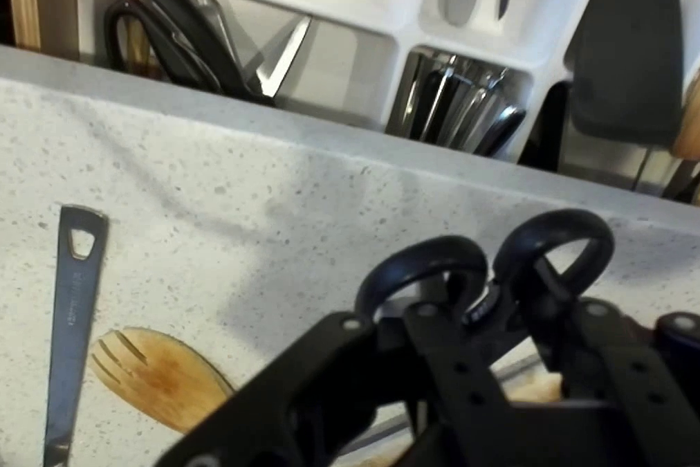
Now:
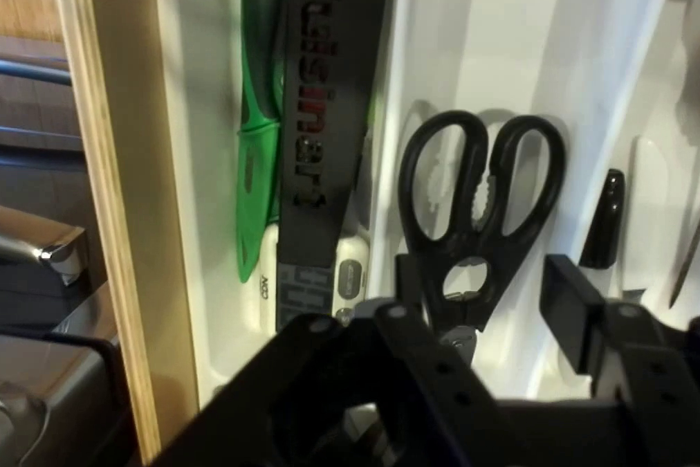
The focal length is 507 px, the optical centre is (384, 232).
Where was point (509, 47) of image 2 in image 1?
out of view
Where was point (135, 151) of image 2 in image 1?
out of view
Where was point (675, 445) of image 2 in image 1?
on the gripper
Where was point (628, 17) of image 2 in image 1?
out of view
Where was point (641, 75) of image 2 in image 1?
out of view
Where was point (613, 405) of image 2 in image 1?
on the gripper
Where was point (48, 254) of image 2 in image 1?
out of view
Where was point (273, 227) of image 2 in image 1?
out of view
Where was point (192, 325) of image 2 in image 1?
out of view
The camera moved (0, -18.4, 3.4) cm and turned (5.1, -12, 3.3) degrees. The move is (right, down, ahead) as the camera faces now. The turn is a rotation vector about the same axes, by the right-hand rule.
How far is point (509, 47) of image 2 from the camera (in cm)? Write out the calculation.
Same point in image 1: out of view, so can't triangulate
Depth: about 23.0 cm
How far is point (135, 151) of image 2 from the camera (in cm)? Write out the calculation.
Same point in image 1: out of view, so can't triangulate
Depth: about 22.1 cm
